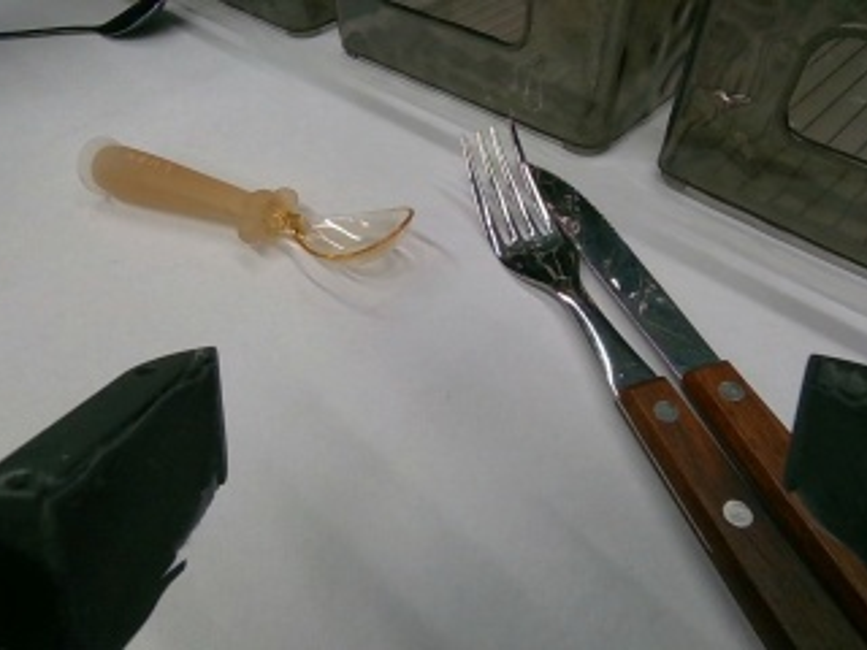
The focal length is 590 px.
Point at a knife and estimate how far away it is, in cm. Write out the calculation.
Location: (749, 429)
Endpoints: (705, 420), (749, 388)
Size in pixels = sqrt((749 - 705)^2 + (420 - 388)^2) = 54 px
Real size ≈ 1.3 cm
Depth = focal length * real size / size in pixels = 590 * 1.3 / 54 = 14.2 cm
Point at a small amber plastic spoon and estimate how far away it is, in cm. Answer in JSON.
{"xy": [131, 174], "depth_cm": 20.5}
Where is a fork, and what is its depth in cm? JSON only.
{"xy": [792, 613], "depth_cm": 10.8}
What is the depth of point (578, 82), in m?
0.204
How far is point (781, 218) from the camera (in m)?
0.183
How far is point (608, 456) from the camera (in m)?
0.140
